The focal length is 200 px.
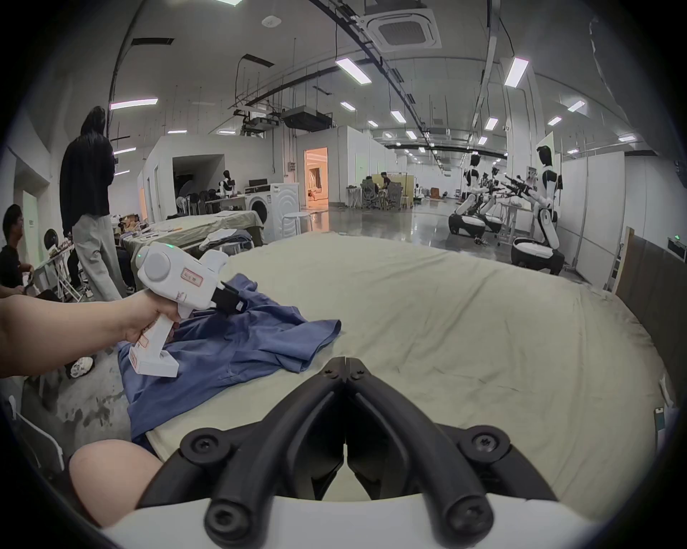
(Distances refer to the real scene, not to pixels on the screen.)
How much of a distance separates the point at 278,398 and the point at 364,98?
9.353 meters

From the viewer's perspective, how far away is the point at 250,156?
20.540 feet

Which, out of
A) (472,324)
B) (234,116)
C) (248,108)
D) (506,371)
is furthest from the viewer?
(234,116)

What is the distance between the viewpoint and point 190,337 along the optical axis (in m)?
0.330

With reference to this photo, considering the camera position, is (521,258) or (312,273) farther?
(521,258)

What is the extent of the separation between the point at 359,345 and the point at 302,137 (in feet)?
29.474

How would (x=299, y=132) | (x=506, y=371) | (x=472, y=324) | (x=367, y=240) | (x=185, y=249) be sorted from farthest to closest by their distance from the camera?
(x=299, y=132), (x=185, y=249), (x=367, y=240), (x=472, y=324), (x=506, y=371)

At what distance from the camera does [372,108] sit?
641.2 cm

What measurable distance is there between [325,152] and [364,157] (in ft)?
5.273

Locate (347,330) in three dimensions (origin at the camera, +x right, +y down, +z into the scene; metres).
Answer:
(0.010, 0.111, 0.398)

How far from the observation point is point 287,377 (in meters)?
0.285

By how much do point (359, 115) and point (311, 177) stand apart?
11.317 ft

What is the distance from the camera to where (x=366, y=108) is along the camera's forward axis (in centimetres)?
651.2

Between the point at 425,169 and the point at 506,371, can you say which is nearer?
the point at 506,371

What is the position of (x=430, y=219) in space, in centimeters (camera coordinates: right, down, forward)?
(241.0, -150.5, 514.3)

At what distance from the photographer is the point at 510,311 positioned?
42.7 cm

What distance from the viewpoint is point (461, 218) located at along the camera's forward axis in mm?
3267

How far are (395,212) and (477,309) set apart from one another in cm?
637.4

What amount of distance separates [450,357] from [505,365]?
0.114m

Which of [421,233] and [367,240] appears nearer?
[367,240]

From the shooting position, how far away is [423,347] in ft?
1.130

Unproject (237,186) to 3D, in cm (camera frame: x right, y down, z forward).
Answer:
(-373.2, -312.1, 614.7)

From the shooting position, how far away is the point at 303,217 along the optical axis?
7.617 feet
